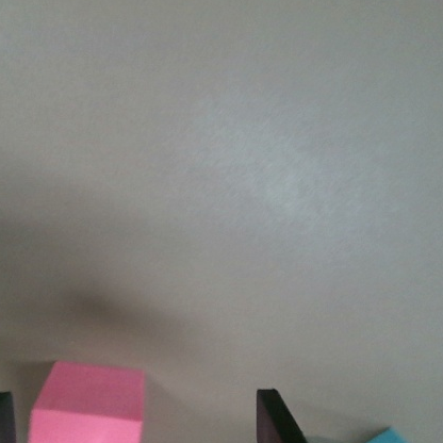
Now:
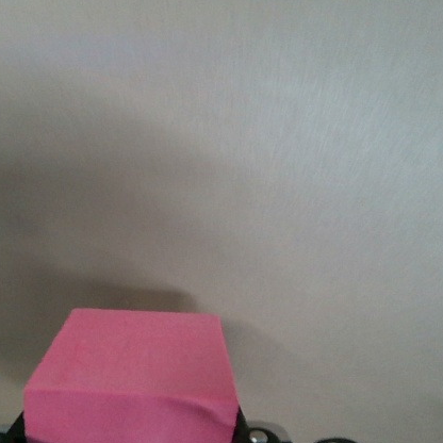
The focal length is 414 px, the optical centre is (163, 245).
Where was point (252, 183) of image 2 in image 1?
[153, 255]
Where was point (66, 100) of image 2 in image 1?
[24, 204]
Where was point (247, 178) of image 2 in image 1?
[149, 251]
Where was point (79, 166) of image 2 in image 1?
[33, 248]
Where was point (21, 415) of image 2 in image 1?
on the gripper
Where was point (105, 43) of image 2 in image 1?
[50, 167]
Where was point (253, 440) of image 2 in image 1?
on the gripper
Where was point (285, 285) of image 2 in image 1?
[182, 324]
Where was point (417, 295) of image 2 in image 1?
[272, 326]
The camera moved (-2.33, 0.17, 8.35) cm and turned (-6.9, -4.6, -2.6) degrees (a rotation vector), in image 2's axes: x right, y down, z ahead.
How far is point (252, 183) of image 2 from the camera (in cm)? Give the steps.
Match in image 1: (153, 255)
Lens distortion: small
Without the rotation = (153, 255) rotated by (6.9, 4.6, 2.6) degrees = (187, 205)
Disparity in x = 187 - 252 = -65 px
Pixels from centre = 187 - 163 = 24 px
Depth = (focal length × move right - pixels from centre × move ahead) / disparity = (414 × (-2.33) - 24 × 8.35) / (-65) = (-964.62 - 200.4) / (-65) = -1165.02 / (-65) = 17.9 cm
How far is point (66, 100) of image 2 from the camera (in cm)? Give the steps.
Match in image 1: (24, 204)
Lens distortion: small
Without the rotation = (24, 204) rotated by (6.9, 4.6, 2.6) degrees = (61, 149)
Disparity in y = 149 - 100 = 49 px
Pixels from centre = 149 - 245 = -96 px
Depth = (focal length × move down - pixels from centre × move ahead) / disparity = (414 × 0.17 - (-96) × 8.35) / 49 = (70.38 - (-801.6)) / 49 = 871.98 / 49 = 17.8 cm
